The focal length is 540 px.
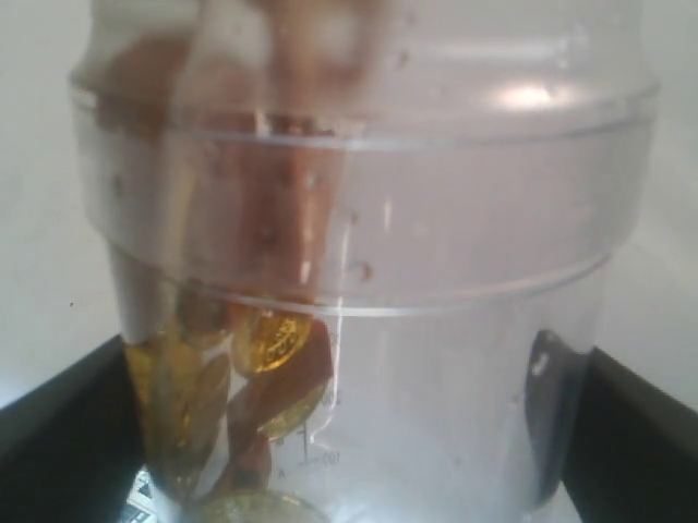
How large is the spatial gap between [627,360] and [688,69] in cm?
21.3

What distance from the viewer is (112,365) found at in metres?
0.097

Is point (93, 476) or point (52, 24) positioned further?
point (52, 24)

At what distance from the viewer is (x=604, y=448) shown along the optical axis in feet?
0.309

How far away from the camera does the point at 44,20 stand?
0.779ft

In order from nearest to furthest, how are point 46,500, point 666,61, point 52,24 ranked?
point 46,500
point 52,24
point 666,61

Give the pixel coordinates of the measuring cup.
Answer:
(458, 327)

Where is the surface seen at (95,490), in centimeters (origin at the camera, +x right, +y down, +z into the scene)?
(-4.3, 4.3, 9.2)

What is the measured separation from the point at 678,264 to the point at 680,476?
0.371 meters

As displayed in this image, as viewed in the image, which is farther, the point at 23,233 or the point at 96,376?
the point at 23,233

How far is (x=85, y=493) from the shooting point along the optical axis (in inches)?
3.49

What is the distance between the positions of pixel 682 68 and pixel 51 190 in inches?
16.12

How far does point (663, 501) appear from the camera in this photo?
7.7cm

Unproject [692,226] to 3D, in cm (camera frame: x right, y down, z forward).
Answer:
(24.5, -0.9, 38.6)

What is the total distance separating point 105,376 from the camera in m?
0.094

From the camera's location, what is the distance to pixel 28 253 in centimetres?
27.9

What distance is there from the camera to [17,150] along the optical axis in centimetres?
25.0

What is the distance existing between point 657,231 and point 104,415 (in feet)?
1.310
